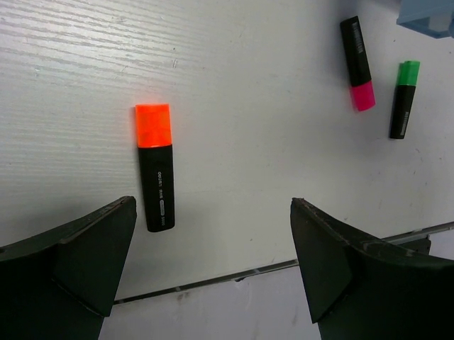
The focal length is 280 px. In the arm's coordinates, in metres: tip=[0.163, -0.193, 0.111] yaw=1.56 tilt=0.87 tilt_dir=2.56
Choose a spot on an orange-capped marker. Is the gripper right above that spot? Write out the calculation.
Orange-capped marker: pixel (154, 166)
Where the gripper would land: (157, 176)
Gap right in the picture ≈ -0.001 m
Gap up in the picture ≈ 0.008 m
Picture right, in the arm's axes = (cos(yaw), sin(yaw)) = (cos(1.56), sin(1.56)) = (0.011, 1.000)
Picture up, in the arm's axes = (-sin(yaw), cos(yaw)) = (-1.000, 0.011)
Move = gap right * picture right + gap up * picture up = -0.001 * (0.011, 1.000) + 0.008 * (-1.000, 0.011) = (-0.008, -0.001) m
Goal = tip + move = (0.163, -0.193) + (-0.008, -0.001) = (0.155, -0.194) m
Length of the move = sqrt((-0.008)^2 + (-0.001)^2) = 0.008 m
Lined up (within 0.02 m)? 0.008 < 0.02, so yes
